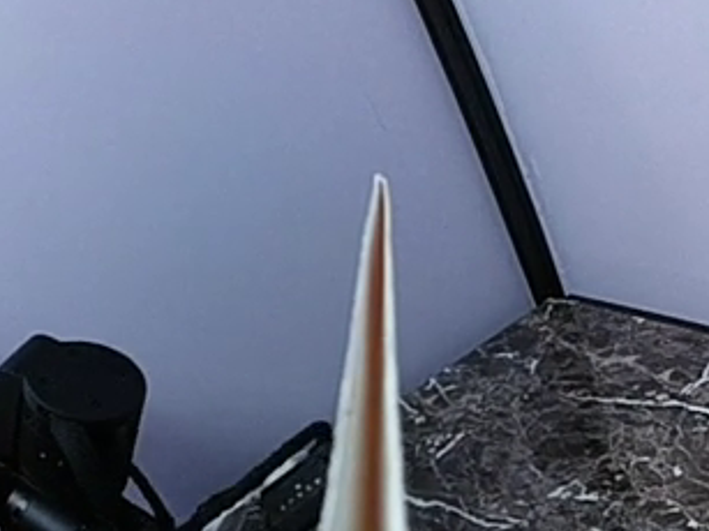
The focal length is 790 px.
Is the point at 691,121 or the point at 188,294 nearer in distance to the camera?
the point at 691,121

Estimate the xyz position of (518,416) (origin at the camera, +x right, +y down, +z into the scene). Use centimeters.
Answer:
(15.2, 13.9, 71.5)

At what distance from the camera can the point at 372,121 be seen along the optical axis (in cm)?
86.4

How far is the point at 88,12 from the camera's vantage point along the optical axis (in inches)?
28.34

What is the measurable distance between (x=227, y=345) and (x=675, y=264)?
465 mm

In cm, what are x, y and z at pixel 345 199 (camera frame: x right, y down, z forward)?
(-1.0, -7.1, 85.8)

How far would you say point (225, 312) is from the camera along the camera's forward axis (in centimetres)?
80.7

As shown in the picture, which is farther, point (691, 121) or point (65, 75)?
point (65, 75)

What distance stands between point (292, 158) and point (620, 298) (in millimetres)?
395

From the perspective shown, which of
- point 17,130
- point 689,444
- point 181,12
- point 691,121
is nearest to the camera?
point 689,444

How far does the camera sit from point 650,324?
0.769 meters

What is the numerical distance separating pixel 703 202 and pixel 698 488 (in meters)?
0.280

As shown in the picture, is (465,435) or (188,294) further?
(188,294)

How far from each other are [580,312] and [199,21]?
1.677 feet

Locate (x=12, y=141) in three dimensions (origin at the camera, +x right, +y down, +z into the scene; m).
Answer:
(-0.321, -0.123, 0.699)

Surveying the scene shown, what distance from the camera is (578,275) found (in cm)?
91.7

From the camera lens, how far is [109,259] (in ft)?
2.463

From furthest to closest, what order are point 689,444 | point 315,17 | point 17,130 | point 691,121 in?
point 315,17 → point 17,130 → point 691,121 → point 689,444

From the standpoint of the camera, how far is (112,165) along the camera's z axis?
29.30 inches

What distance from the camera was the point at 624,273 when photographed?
0.835 m

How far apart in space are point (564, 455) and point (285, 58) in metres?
0.485

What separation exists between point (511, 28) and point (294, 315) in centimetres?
38.2

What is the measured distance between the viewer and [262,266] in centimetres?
82.2
